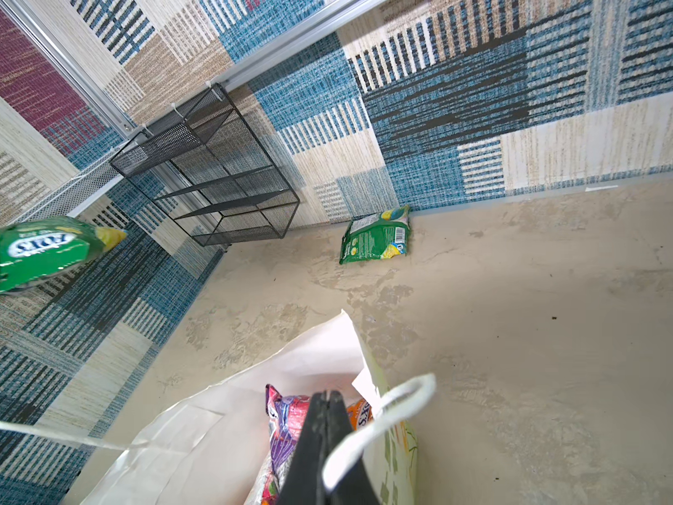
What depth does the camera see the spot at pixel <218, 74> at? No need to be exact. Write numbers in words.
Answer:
Fifty-seven centimetres.
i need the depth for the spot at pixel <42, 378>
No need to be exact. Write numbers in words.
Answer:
Sixty centimetres.
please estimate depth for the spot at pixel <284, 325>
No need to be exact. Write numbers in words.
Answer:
Fifty-nine centimetres.
